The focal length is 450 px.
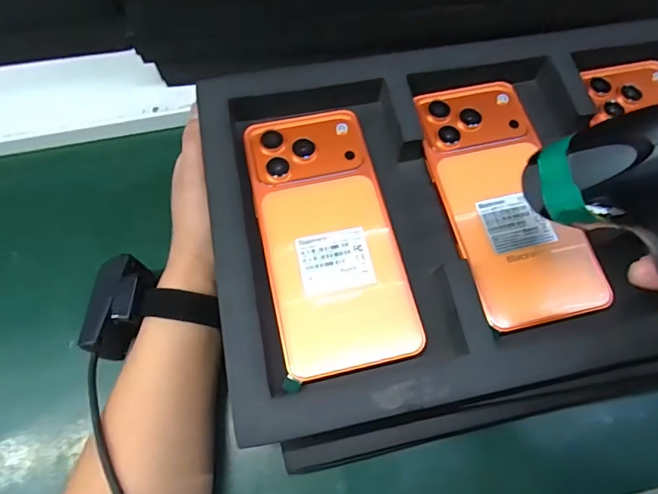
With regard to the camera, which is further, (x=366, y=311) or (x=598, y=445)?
(x=598, y=445)

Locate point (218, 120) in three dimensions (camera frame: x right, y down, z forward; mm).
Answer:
(-68, -78, 278)

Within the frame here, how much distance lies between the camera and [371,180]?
11.12 inches

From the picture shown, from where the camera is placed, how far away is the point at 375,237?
266 mm

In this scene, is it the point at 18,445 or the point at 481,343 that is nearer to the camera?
the point at 481,343

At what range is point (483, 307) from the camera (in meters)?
0.254

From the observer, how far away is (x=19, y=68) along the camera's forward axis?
0.466m

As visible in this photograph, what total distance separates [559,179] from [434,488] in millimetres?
253

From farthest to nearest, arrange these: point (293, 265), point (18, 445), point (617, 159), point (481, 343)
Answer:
1. point (18, 445)
2. point (293, 265)
3. point (481, 343)
4. point (617, 159)

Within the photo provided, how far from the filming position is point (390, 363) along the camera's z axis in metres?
0.241

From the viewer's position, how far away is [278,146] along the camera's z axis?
0.939 ft

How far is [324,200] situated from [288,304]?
0.070m

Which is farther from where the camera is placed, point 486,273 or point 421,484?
point 421,484

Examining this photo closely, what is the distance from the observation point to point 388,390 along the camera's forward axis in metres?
0.223

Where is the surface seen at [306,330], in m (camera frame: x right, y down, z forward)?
(-0.012, 0.045, 0.246)

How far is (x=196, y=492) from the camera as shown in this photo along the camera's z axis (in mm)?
283

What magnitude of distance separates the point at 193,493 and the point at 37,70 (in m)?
0.444

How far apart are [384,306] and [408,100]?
0.135m

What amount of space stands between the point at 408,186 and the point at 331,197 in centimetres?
5.2

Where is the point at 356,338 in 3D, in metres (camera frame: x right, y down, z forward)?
(0.015, 0.050, 0.247)

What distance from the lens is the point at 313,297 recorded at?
0.253 metres

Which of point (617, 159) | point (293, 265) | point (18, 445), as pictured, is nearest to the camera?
point (617, 159)

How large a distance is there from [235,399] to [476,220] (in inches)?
6.73
